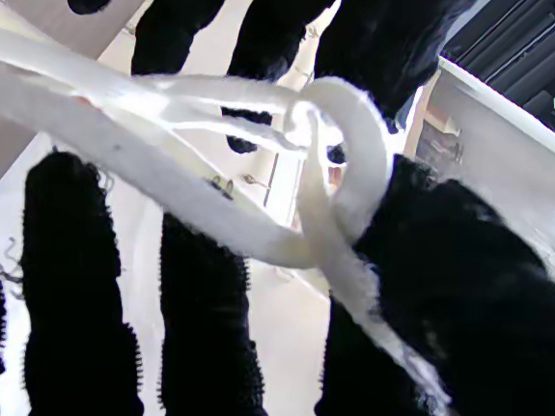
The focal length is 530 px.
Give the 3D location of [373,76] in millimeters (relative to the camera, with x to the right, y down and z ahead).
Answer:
(27, -39, 171)

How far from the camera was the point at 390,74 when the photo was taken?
0.168m

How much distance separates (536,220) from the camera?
1.042m

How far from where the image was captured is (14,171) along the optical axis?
21.34 inches

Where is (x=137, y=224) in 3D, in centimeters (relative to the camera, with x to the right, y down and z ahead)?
(-16.0, 1.9, 58.9)

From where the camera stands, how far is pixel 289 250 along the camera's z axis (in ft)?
0.310

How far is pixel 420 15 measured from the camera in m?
0.164

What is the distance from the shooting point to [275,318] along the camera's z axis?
60.4 centimetres

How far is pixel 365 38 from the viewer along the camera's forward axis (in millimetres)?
167

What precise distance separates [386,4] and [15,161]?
0.499m

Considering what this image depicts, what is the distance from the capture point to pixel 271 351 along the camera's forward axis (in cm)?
57.6

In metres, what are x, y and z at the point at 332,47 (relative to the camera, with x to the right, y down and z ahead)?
(0.016, -0.049, 0.174)

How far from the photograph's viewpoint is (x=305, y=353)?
1.962 ft
